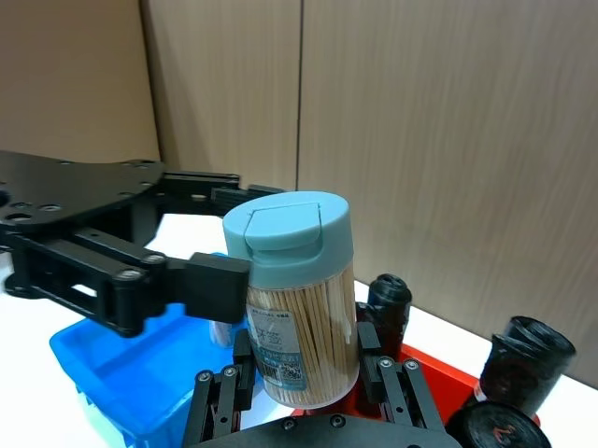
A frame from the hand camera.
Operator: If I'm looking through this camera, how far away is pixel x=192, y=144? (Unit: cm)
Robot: Roughly 78.3 cm from the viewpoint.
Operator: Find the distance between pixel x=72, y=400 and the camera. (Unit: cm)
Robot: Roughly 40.1 cm from the viewpoint.
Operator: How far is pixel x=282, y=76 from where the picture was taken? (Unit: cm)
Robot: The depth is 57.9 cm.
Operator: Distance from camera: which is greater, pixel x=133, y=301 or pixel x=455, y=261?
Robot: That's pixel x=455, y=261.
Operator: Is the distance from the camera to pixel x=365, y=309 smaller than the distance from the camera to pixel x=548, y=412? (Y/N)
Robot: Y
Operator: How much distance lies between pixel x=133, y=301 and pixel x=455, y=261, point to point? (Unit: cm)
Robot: ~48.2 cm
